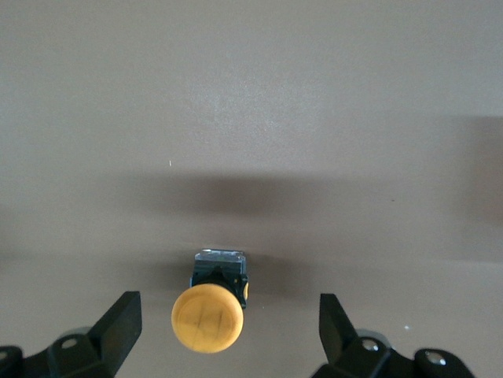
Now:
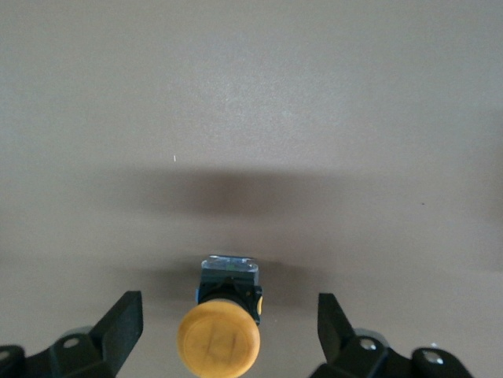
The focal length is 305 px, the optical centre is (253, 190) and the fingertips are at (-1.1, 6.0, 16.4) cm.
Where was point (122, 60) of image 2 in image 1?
[122, 76]
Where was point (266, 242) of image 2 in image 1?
[253, 237]
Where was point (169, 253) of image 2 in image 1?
[166, 248]
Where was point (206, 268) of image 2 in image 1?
[199, 260]
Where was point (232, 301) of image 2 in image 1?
[219, 285]
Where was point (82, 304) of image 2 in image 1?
[87, 295]
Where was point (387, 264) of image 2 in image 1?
[363, 255]
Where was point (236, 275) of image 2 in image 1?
[224, 265]
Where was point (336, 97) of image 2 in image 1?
[313, 106]
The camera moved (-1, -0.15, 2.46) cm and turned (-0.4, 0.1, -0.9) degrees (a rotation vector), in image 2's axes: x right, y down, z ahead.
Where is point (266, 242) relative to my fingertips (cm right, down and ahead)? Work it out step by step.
Same point in image 1: (253, 237)
Lens distortion: small
Without the rotation = (253, 237) rotated by (0.4, -0.1, 0.9) degrees = (252, 235)
Shift in x = 252 - 266 = -14 px
Pixels from centre = 252 - 253 = -1 px
Depth = (focal length * move right - pixels from centre * move ahead) / shift = (305 * (-1) - (-1) * 2.46) / (-14) = (-305 - (-2.46)) / (-14) = -302.54 / (-14) = 21.6 cm
Right of the camera = (x - centre x) * depth / focal length = (266 - 253) * 21.6 / 305 = 0.9 cm
Down from the camera = (y - centre y) * depth / focal length = (242 - 190) * 21.6 / 305 = 3.7 cm
From the fingertips = (right, down, depth) - fingertips = (0.9, 3.7, 21.6) - (-1.1, 6.0, 16.4) = (2.0, -2.3, 5.2) cm
Between the fingers? no
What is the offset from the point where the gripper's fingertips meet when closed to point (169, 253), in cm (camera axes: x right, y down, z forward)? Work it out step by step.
Same point in image 1: (166, 248)
Lens distortion: small
Without the rotation = (166, 248) rotated by (0.4, -0.1, 0.9) degrees = (165, 244)
Shift in y = 244 - 253 = -9 px, too small to triangulate
Depth ≈ 20.9 cm
Right of the camera = (x - centre x) * depth / focal length = (169 - 253) * 20.9 / 305 = -5.8 cm
Down from the camera = (y - centre y) * depth / focal length = (253 - 190) * 20.9 / 305 = 4.3 cm
From the fingertips = (right, down, depth) - fingertips = (-5.8, 4.3, 20.9) - (-1.1, 6.0, 16.4) = (-4.7, -1.7, 4.5) cm
Between the fingers? no
